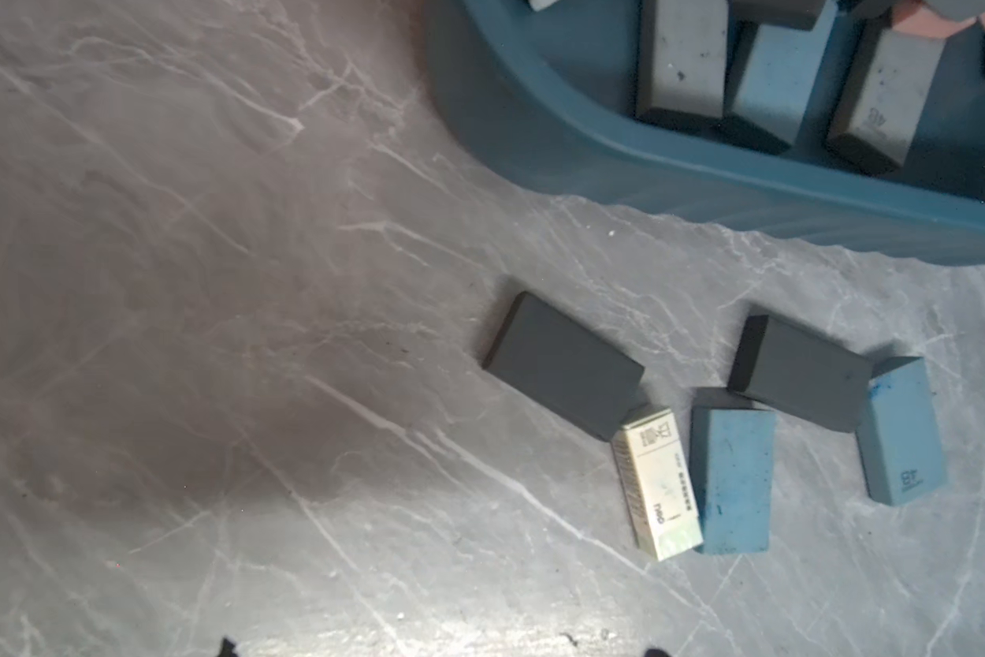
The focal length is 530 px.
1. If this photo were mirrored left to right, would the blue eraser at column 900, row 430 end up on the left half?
yes
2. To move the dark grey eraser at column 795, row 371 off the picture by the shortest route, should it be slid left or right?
right
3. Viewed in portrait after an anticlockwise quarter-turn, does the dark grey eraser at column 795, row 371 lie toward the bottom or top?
top
